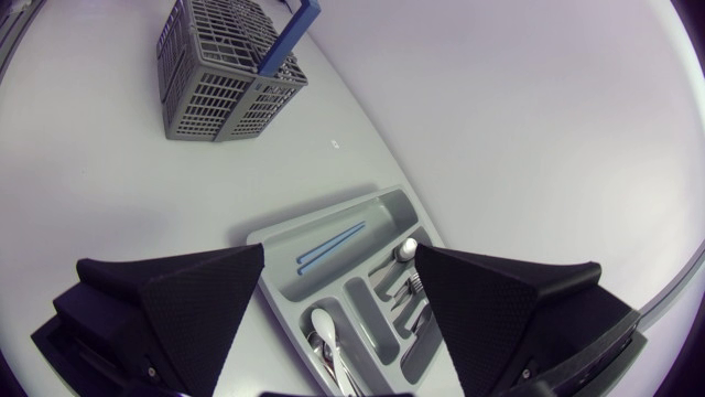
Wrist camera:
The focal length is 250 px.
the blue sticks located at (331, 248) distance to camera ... 13.4 inches.
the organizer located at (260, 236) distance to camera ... 9.3 inches.
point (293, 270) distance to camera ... 11.1 inches.
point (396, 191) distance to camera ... 19.0 inches.
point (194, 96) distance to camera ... 8.1 inches.
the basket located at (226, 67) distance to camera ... 7.5 inches.
